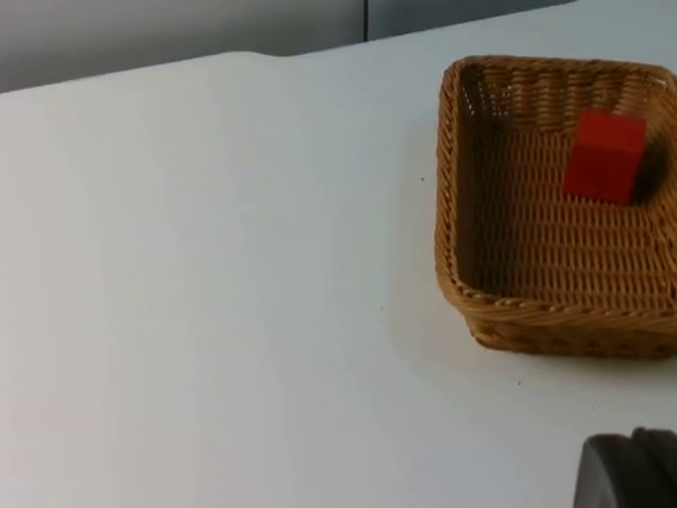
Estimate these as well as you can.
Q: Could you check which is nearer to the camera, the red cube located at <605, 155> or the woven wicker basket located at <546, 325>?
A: The woven wicker basket, it seems.
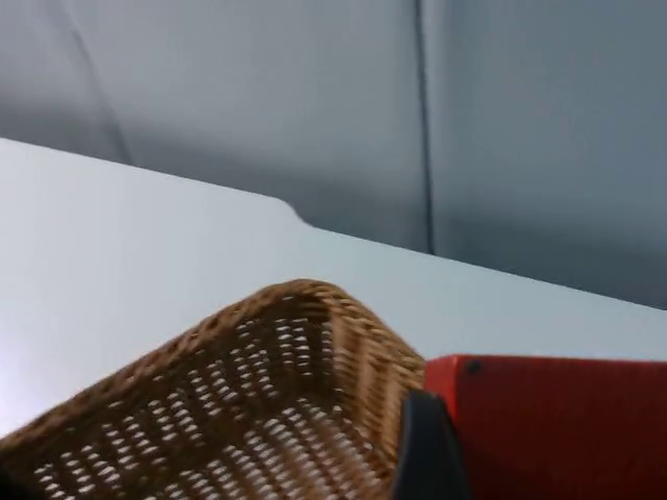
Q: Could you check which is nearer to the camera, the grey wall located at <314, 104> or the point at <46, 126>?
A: The grey wall located at <314, 104>, it seems.
